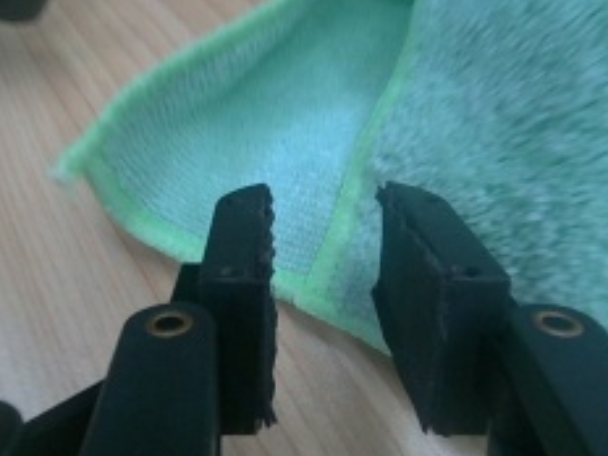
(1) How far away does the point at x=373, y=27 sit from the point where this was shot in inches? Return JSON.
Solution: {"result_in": 7}
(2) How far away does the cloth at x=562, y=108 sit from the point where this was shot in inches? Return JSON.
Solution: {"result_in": 5}
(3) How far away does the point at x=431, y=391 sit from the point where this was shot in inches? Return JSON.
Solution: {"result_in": 3}
